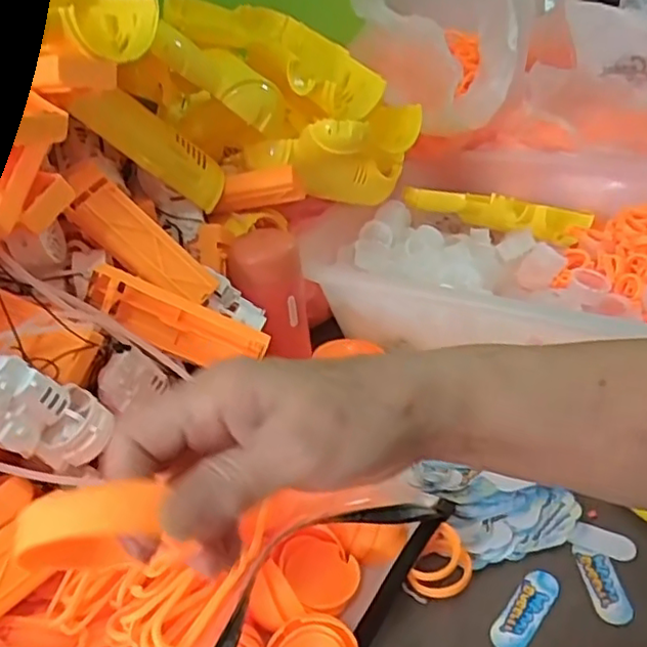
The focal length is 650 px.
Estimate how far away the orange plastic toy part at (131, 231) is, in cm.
41.3
